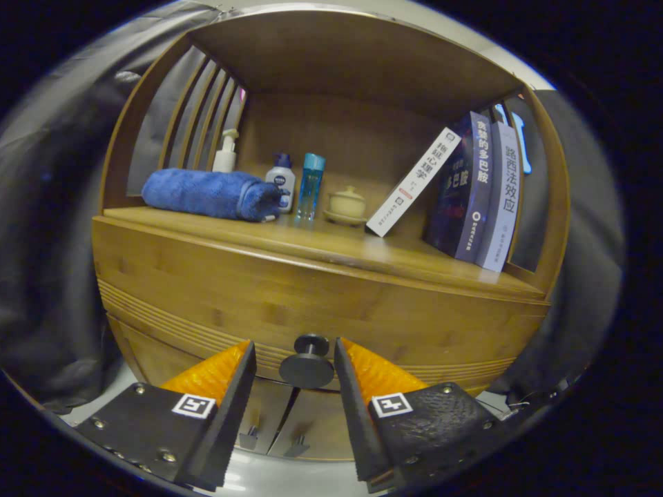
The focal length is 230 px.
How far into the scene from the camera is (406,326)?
16.4 cm

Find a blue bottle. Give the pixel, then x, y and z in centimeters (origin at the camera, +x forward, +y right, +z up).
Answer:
[311, 186], at (40.2, -3.5, 13.3)

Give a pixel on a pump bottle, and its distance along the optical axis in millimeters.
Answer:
(226, 153), 377 millimeters

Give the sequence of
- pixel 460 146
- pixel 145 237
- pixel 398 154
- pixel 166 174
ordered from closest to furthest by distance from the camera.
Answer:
pixel 145 237 → pixel 166 174 → pixel 460 146 → pixel 398 154

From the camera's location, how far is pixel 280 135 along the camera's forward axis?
1.496ft

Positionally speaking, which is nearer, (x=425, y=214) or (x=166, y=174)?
(x=166, y=174)

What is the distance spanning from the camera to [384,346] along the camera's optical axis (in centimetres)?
16.6

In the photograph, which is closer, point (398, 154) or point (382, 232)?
point (382, 232)

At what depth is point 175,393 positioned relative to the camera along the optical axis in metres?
0.053

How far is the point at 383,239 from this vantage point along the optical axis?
1.072 ft

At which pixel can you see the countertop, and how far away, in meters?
[349, 252], 0.176 meters

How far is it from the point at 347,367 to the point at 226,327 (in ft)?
0.355

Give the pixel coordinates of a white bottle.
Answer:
(282, 181)

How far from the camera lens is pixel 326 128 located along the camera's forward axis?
45.4cm

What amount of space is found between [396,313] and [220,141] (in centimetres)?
46.9

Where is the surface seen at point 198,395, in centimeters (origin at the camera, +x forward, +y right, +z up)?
(6.3, -5.3, -7.2)

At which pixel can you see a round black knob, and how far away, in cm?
(306,362), 11.9 cm

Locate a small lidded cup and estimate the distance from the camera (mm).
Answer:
[347, 203], 388 mm

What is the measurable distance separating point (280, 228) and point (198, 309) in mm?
124

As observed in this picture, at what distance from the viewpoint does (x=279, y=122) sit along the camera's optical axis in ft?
1.468

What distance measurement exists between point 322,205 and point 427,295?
0.362m

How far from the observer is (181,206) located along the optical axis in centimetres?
20.8

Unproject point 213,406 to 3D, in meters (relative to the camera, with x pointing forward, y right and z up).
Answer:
(0.054, -0.040, -0.067)
